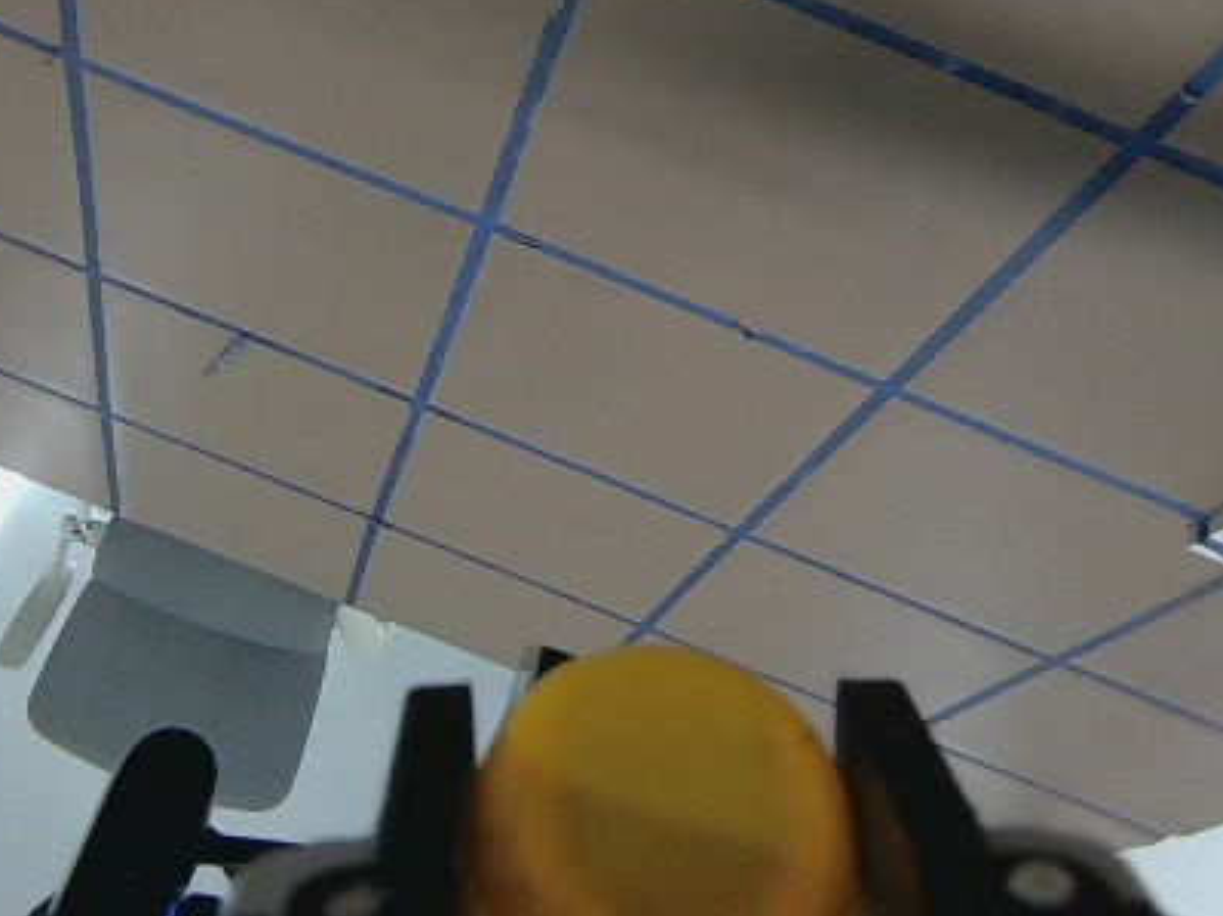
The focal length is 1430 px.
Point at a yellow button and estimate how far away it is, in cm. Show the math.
Position in the image: (660, 837)
Endpoints: (470, 817), (847, 817)
Size in pixels = 847 - 470 = 377 px
True size ≈ 3.6 cm
Distance = focal length × true size / size in pixels = 1430 × 3.6 / 377 = 13.7 cm
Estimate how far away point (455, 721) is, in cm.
14.7
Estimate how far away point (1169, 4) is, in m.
0.523
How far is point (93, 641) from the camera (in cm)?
203.5
